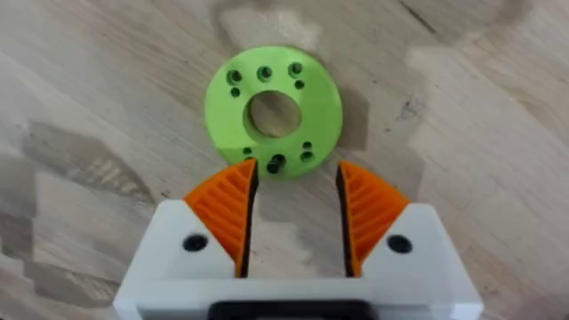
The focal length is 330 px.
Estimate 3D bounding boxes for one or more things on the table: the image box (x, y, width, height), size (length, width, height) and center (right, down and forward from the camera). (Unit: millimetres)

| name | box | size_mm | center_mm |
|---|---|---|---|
| green plastic ring | [205, 46, 137, 133] | [86, 81, 23] | [-6, -32, 213] |

